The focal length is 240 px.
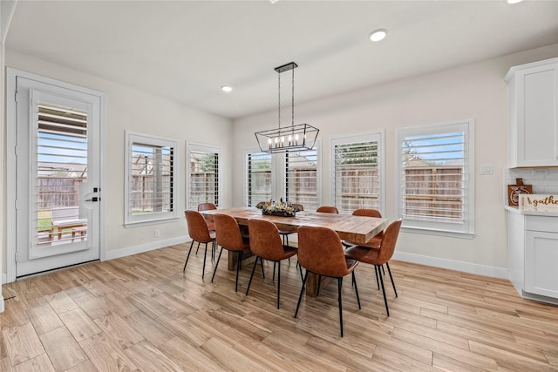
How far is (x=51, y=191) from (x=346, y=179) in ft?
14.3

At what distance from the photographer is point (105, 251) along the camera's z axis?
3.76 m

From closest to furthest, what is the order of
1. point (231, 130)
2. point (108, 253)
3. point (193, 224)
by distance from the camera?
point (193, 224) → point (108, 253) → point (231, 130)

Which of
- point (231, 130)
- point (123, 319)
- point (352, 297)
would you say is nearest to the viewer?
point (123, 319)

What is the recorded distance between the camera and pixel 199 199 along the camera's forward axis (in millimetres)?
5160

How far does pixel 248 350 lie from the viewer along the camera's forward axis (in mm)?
1771

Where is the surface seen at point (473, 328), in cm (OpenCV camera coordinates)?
(162, 119, 202)

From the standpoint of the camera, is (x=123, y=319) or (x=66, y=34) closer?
(x=123, y=319)

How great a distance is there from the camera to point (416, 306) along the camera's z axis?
2.38 m

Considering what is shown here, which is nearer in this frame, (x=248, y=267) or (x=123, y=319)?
(x=123, y=319)

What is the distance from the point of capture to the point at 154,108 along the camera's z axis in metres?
4.41

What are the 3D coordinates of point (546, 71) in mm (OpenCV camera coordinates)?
(2875, -1229, 2605)

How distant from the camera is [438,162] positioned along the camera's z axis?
345cm

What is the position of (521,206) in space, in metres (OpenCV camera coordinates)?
(2.71, 0.23, 2.70)

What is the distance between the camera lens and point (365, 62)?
127 inches

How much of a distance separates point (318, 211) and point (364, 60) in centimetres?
220

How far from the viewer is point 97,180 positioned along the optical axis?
12.0 ft

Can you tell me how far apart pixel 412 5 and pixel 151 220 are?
4715 mm

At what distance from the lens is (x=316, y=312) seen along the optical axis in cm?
228

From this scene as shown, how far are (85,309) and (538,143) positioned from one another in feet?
16.4

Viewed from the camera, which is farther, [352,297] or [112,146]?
[112,146]

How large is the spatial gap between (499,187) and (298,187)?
2984 mm

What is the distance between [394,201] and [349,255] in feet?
5.86
